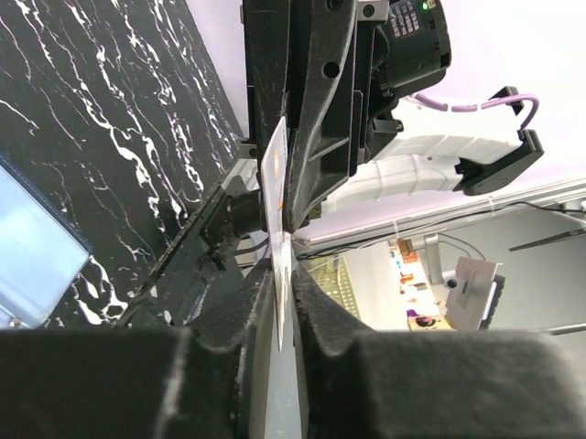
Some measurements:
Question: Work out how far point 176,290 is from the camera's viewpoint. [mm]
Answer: 388 millimetres

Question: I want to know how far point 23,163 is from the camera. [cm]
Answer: 25.2 centimetres

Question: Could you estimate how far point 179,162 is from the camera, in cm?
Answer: 46.2 centimetres

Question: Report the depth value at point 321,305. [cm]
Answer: 9.5 centimetres

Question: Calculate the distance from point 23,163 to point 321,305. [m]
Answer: 0.259 metres

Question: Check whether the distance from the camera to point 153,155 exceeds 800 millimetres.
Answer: no

